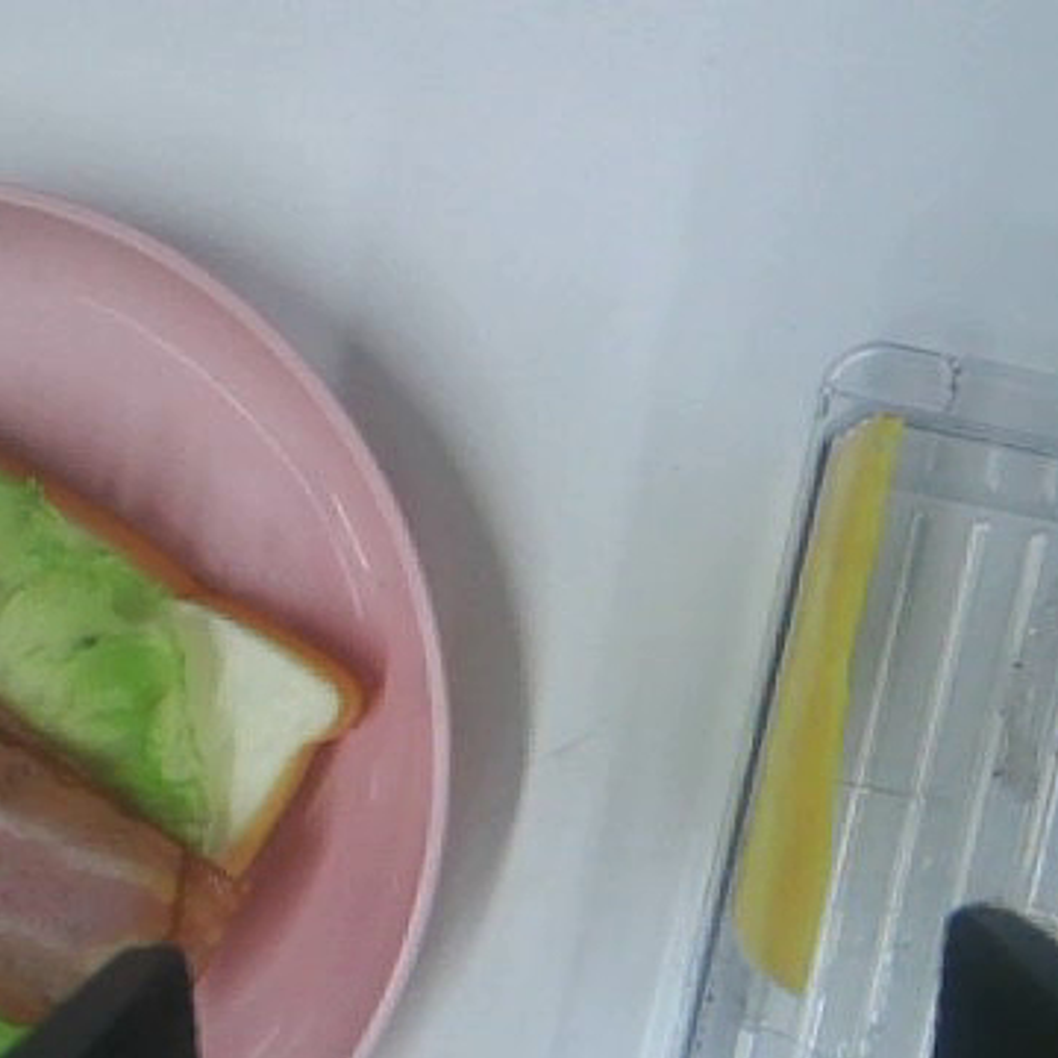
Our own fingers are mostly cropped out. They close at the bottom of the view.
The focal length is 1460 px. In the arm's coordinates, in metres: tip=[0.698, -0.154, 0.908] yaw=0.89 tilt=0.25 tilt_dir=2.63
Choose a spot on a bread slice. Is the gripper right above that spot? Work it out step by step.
Bread slice: pixel (274, 697)
Spot straight below the gripper: (552, 711)
Gap right in the image ≈ -0.049 m
Gap up in the image ≈ 0.005 m
Image right, in the arm's axes = (cos(yaw), sin(yaw)) = (cos(0.89), sin(0.89)) = (0.629, 0.777)
Image up, in the arm's axes = (-sin(yaw), cos(yaw)) = (-0.777, 0.629)
Move = gap right * image right + gap up * image up = -0.049 * (0.629, 0.777) + 0.005 * (-0.777, 0.629) = (-0.035, -0.035) m
New position = tip + move = (0.698, -0.154) + (-0.035, -0.035) = (0.663, -0.189) m
Distance to move = sqrt((-0.035)^2 + (-0.035)^2) = 0.049 m
Lined up (within 0.02 m)? 0.049 >= 0.02, so no
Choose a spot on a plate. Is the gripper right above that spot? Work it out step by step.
Plate: pixel (45, 324)
Spot straight below the gripper: (552, 711)
Gap right in the image ≈ -0.098 m
Gap up in the image ≈ 0.073 m
Image right, in the arm's axes = (cos(yaw), sin(yaw)) = (cos(0.89), sin(0.89)) = (0.629, 0.777)
Image up, in the arm's axes = (-sin(yaw), cos(yaw)) = (-0.777, 0.629)
Move = gap right * image right + gap up * image up = -0.098 * (0.629, 0.777) + 0.073 * (-0.777, 0.629) = (-0.118, -0.030) m
New position = tip + move = (0.698, -0.154) + (-0.118, -0.030) = (0.580, -0.184) m
Distance to move = sqrt((-0.118)^2 + (-0.030)^2) = 0.122 m
Lined up (within 0.02 m)? 0.122 >= 0.02, so no
